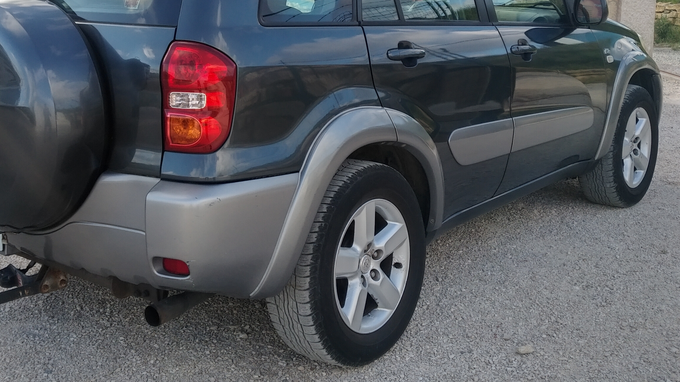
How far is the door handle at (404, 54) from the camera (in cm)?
282.1
